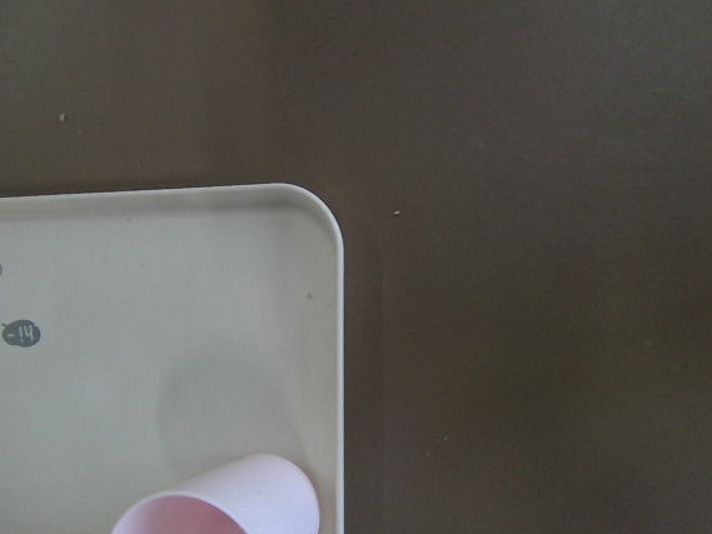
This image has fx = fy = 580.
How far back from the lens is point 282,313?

Approximately 0.299m

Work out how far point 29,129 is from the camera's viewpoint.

Approximately 0.343m

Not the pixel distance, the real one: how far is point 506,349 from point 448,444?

Approximately 0.054m

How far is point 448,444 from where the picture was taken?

Approximately 0.279m

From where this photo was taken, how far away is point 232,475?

Approximately 0.259m

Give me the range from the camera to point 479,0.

Approximately 0.275m

